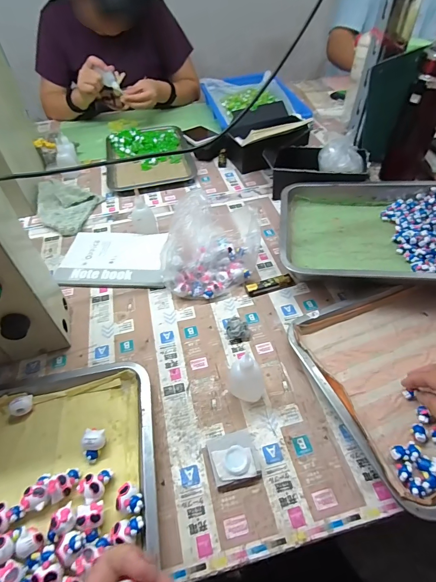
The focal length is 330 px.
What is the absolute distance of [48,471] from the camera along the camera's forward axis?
0.362 metres

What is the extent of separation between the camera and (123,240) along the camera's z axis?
623 millimetres

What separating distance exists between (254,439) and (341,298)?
0.260 metres

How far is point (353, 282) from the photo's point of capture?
534 millimetres

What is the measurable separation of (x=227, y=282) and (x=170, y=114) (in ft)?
2.457

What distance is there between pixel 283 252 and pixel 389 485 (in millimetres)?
322

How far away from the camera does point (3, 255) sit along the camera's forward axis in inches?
13.52

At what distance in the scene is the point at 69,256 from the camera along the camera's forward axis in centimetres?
59.7

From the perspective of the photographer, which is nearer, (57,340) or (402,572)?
(57,340)

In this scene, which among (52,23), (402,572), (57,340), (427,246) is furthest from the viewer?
(52,23)

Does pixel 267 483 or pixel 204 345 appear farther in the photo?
pixel 204 345

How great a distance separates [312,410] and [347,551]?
0.662 meters

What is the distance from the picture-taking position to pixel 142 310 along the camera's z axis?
51.3cm

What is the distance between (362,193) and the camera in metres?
0.636

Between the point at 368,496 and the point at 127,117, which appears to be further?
the point at 127,117

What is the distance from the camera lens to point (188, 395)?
41.9 centimetres

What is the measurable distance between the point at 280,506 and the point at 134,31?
1.102 m

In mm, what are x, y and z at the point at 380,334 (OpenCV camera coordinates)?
(234, 63, 469)

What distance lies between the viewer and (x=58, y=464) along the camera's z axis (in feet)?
1.203

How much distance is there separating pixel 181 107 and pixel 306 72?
1223 mm

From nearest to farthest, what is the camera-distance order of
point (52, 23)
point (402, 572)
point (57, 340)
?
point (57, 340), point (402, 572), point (52, 23)

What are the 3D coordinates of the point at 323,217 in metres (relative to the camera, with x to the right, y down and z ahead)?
(0.205, -0.142, 0.634)

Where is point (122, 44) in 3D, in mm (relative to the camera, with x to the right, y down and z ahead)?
(-261, -675, 896)
